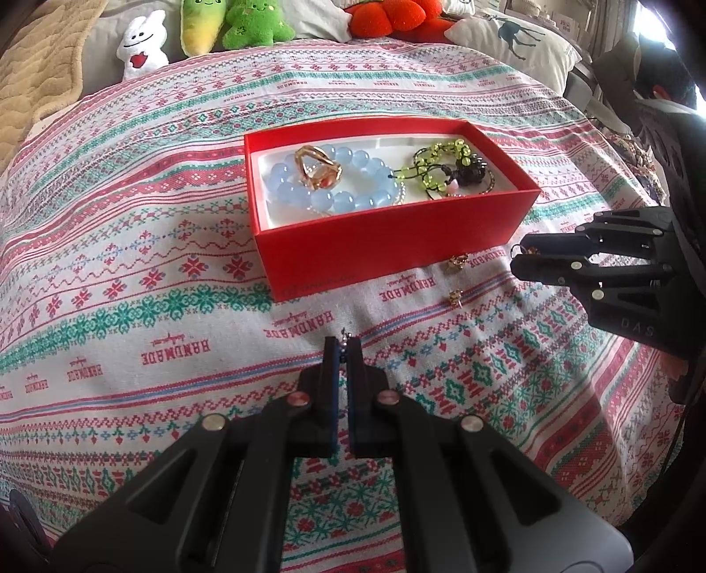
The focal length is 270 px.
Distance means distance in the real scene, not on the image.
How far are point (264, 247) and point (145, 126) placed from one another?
31.8 centimetres

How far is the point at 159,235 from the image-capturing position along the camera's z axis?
0.15 metres

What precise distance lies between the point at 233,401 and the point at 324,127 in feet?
0.57

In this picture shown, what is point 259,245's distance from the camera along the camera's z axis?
0.11 metres

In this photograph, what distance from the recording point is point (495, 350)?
14.1 cm

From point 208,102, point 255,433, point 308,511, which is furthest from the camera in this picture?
point 208,102

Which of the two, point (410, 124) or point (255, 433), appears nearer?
point (255, 433)

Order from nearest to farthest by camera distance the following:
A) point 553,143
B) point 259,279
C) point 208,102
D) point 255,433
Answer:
point 255,433, point 259,279, point 208,102, point 553,143

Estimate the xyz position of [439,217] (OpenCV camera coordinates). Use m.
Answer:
(0.051, -0.031, 0.132)

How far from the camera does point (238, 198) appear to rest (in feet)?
0.63

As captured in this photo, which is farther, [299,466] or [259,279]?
[259,279]

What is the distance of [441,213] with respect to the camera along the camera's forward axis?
0.423 feet

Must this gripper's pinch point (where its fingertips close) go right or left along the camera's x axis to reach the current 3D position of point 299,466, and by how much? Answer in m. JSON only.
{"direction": "left", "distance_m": 0.018}

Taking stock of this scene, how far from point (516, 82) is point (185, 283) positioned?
23.70 inches

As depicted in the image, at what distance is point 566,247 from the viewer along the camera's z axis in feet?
0.44

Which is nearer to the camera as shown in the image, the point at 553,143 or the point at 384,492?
the point at 384,492

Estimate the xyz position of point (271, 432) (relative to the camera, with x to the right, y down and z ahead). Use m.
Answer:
(-0.019, 0.042, 0.063)

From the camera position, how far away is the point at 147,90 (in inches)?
9.93

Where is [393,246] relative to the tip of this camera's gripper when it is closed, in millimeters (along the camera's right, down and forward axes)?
(28, -52, 10)

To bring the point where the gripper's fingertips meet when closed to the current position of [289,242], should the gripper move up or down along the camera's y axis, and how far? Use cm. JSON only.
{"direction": "up", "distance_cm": 5.0}

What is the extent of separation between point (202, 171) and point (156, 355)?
6.13 inches

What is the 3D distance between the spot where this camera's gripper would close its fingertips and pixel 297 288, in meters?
0.04

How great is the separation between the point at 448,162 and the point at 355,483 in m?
0.20

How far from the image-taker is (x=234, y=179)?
202 millimetres

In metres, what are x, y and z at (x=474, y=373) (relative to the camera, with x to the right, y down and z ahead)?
(0.074, 0.053, 0.131)

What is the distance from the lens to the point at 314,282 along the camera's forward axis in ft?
0.48

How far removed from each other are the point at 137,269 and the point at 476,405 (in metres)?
0.21
